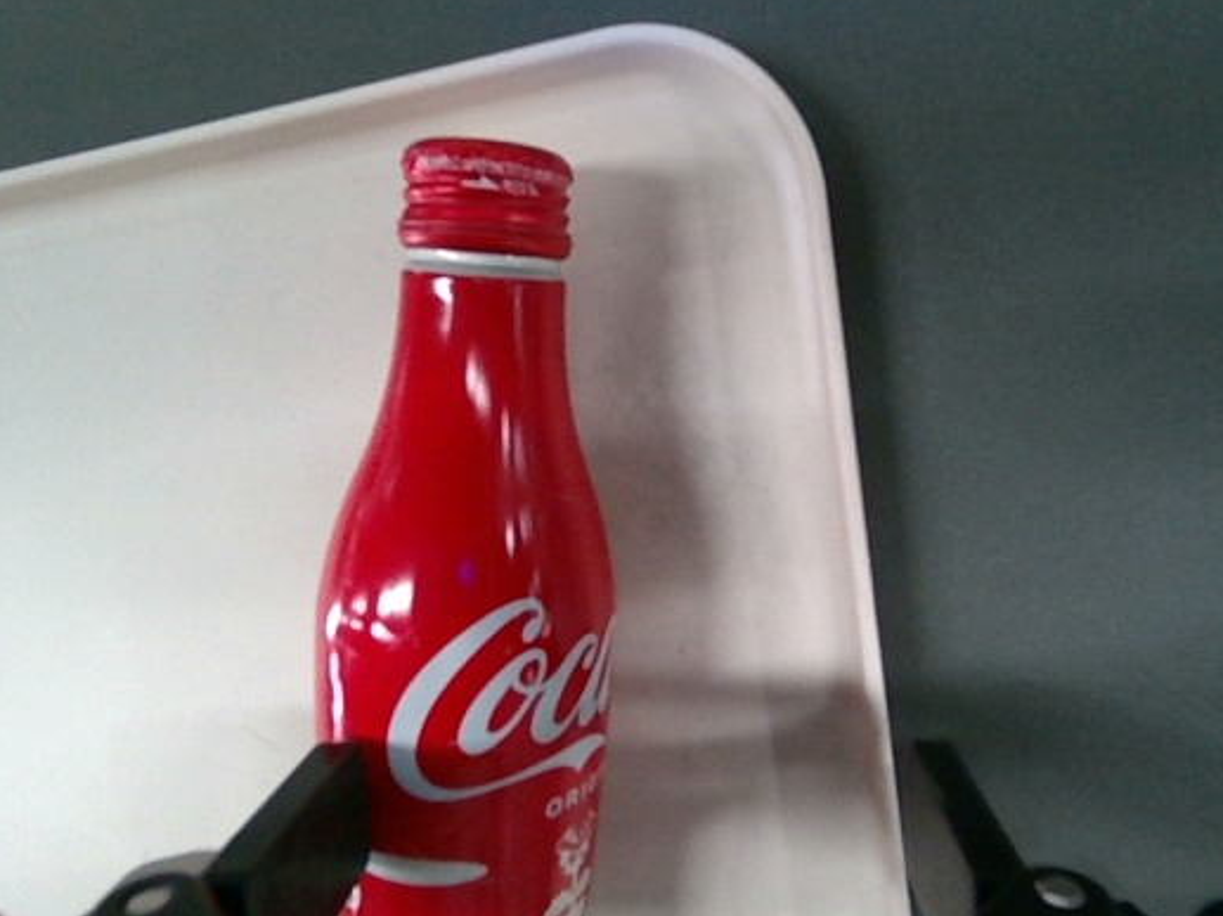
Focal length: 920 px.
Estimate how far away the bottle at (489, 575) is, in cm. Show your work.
True size ≈ 4.6 cm
Edge pixels: (325, 575), (611, 575)
Size in pixels = 611 - 325 = 286 px
Depth = focal length * true size / size in pixels = 920 * 4.6 / 286 = 14.8 cm
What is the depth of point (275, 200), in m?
0.186
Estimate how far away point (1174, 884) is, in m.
0.166
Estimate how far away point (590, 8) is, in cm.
17.0
